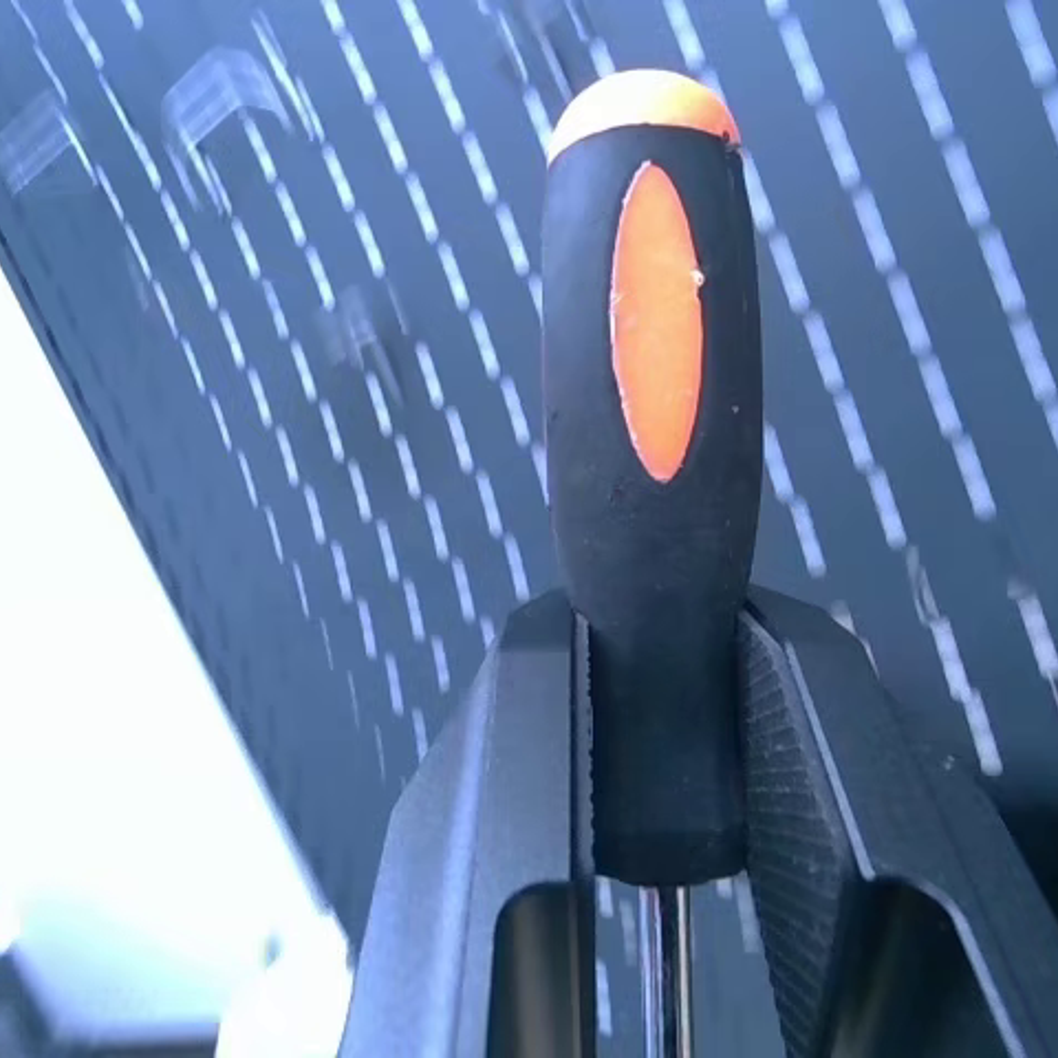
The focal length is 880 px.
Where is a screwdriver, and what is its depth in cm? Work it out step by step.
Pixel: (653, 422)
Endpoints: (563, 563), (750, 563)
Size in the image = 750 - 563 = 187 px
Actual size ≈ 1.8 cm
Distance = focal length * actual size / size in the image = 880 * 1.8 / 187 = 8.5 cm
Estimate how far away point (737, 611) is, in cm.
8.5
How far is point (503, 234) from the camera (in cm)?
19.6
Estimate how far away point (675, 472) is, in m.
0.083
